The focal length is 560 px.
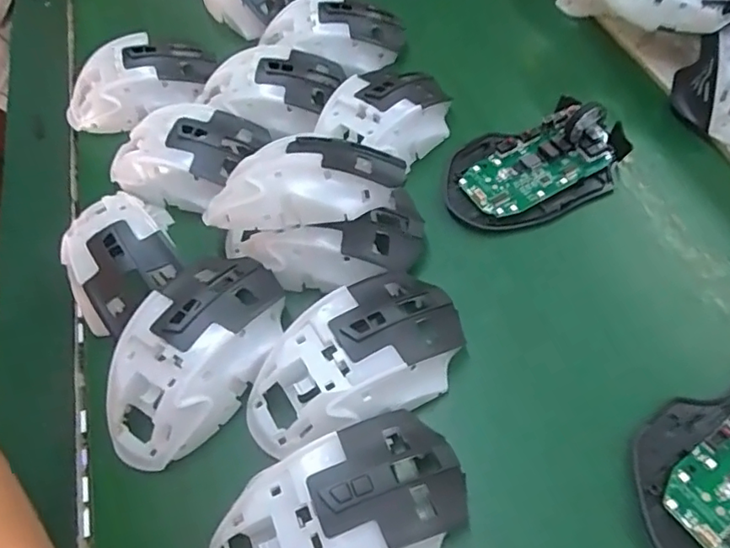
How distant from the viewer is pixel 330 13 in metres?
0.40

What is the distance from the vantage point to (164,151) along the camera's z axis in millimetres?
352

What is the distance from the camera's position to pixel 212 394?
0.879 feet

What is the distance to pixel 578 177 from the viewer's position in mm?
333

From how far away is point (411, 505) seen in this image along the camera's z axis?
0.23 meters

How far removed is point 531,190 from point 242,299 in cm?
17.9

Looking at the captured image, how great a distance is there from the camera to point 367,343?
259mm

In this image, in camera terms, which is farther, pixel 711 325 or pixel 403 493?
pixel 711 325

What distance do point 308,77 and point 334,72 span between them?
25 mm

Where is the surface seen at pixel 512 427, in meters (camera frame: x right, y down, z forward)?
(0.071, 0.074, 0.269)

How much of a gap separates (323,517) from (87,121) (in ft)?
1.11

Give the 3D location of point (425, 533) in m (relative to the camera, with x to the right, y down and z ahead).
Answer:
(0.024, 0.105, 0.225)

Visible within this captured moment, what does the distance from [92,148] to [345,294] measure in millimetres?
270

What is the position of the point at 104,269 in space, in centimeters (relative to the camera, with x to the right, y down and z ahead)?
(-14.5, -0.3, 31.1)

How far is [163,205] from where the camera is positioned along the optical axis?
0.36 meters

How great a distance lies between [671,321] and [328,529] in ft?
0.65

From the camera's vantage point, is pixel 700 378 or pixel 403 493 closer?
pixel 403 493

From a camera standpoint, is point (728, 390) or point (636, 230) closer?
point (728, 390)

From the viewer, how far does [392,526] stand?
0.22 m

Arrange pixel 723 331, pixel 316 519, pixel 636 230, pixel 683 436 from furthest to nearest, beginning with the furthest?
pixel 636 230 → pixel 723 331 → pixel 683 436 → pixel 316 519

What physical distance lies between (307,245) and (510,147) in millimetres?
145

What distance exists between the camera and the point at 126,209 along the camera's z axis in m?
0.33

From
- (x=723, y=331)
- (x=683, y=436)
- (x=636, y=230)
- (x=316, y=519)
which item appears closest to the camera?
(x=316, y=519)
